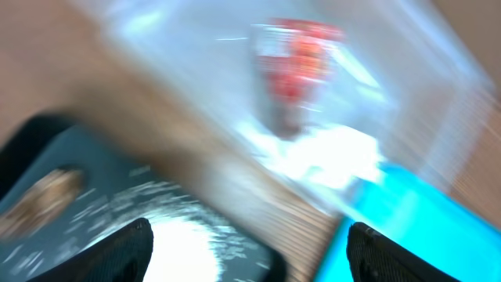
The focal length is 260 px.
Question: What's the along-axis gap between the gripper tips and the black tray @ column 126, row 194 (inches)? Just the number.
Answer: 5.0

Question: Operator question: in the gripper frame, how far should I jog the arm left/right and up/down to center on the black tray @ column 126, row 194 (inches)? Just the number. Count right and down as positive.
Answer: (-4.7, 3.2)

